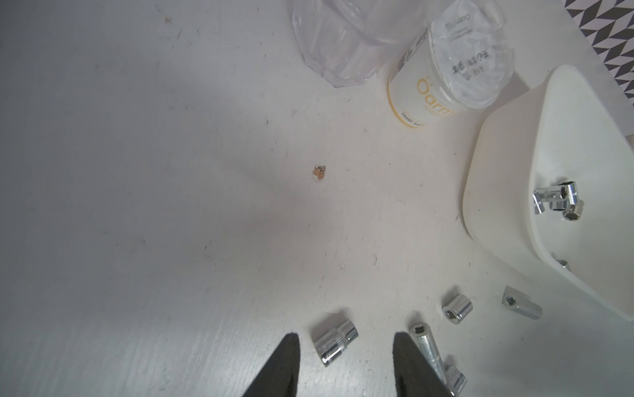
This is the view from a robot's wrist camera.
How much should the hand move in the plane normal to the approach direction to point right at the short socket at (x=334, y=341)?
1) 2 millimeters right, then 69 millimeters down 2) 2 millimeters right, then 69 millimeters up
1
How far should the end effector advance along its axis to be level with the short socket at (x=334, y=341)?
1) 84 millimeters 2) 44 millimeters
2
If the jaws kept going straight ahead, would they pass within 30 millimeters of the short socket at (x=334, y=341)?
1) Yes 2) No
2
